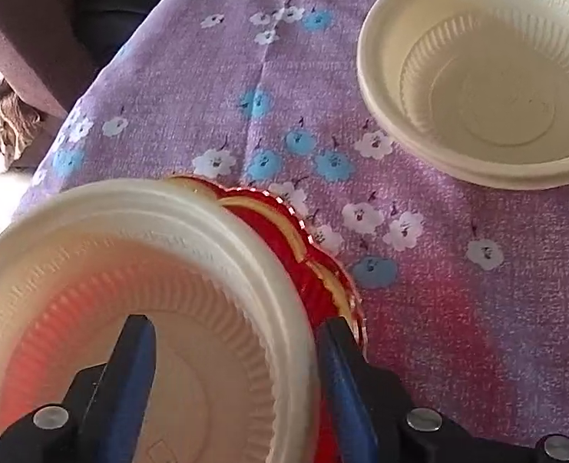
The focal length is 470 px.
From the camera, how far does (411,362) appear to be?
183mm

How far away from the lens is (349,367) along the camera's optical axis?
0.098 metres

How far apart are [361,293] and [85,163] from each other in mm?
214

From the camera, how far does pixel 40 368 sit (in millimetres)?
165

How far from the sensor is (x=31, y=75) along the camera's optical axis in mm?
1144

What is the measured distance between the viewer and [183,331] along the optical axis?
0.157 m

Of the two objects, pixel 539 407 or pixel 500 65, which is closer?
pixel 539 407

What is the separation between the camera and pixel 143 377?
0.103m

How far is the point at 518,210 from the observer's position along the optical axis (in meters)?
0.199

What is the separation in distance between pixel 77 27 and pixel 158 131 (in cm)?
114.9

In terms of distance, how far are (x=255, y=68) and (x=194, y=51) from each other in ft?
0.228

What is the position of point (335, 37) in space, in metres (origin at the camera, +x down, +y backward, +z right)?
(-0.132, -0.304, 0.038)

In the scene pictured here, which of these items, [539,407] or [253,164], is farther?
[253,164]

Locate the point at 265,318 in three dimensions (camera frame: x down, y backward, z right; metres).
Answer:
(0.022, -0.119, -0.005)

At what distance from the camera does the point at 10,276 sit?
15.8cm

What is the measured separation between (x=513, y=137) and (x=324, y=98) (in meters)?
0.113

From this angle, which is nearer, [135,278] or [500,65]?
[135,278]
